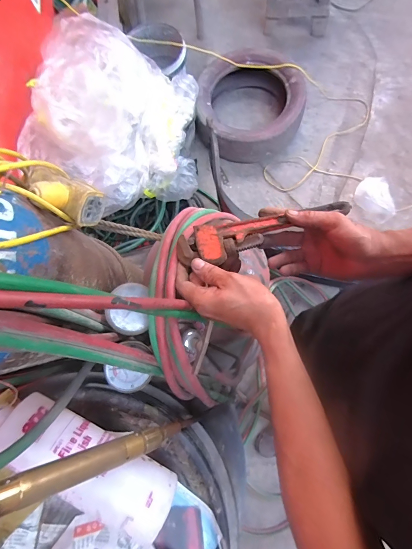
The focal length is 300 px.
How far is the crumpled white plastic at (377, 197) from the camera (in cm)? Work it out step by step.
Edge pixels: (378, 177), (378, 224)
Real size ~ 21.6 cm
Size in the image = 224 - 177 = 47 px
Distance = focal length * real size / size in the image = 300 * 21.6 / 47 = 137.9 cm
